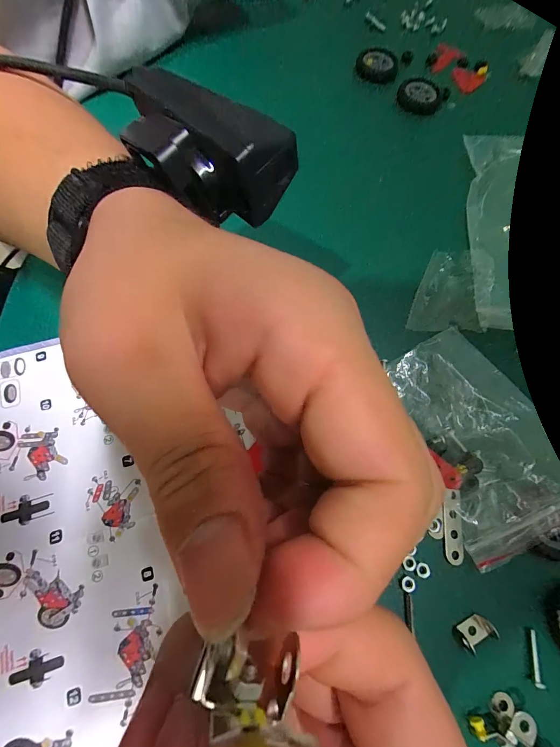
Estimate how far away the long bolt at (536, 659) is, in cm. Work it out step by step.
Edges: (530, 629), (541, 689)
Physical size ≈ 3.0 cm
Size in pixels = √((541 − 530)² + (689 − 629)²) = 61 px
Focal length ≈ 310 px
Distance from the camera = focal length × physical size ÷ size in pixels = 310 × 3.0 ÷ 61 = 15.2 cm
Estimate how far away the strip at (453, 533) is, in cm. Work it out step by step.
Edges: (449, 490), (455, 566)
Physical size ≈ 4.2 cm
Size in pixels = √((455 − 449)² + (566 − 490)²) = 76 px
Distance from the camera = focal length × physical size ÷ size in pixels = 310 × 4.2 ÷ 76 = 17.1 cm
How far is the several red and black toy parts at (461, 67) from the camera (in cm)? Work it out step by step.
Edges: (428, 56), (484, 82)
Physical size ≈ 5.7 cm
Size in pixels = √((484 − 428)² + (82 − 56)²) = 62 px
Distance from the camera = focal length × physical size ÷ size in pixels = 310 × 5.7 ÷ 62 = 28.5 cm
